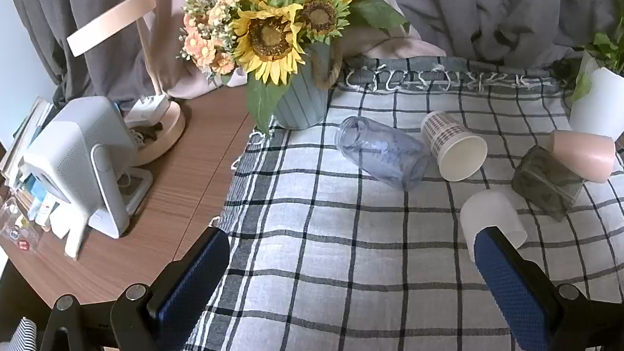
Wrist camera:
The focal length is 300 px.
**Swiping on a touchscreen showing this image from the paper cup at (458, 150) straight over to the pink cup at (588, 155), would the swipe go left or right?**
right

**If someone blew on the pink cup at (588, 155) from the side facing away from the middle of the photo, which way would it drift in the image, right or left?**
left

